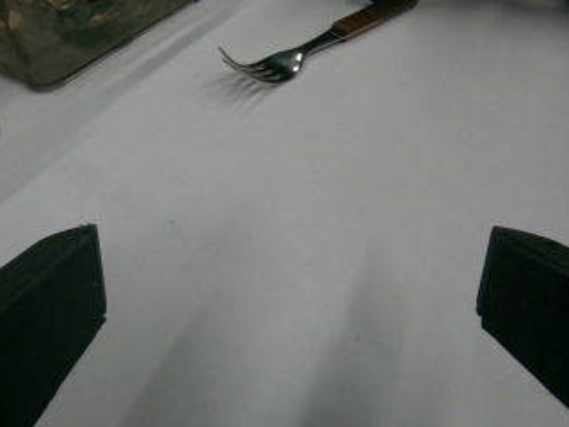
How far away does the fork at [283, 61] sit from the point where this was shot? approx. 9.0 in
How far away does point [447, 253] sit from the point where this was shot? approx. 6.5 in
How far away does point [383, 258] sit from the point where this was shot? approx. 6.2 in
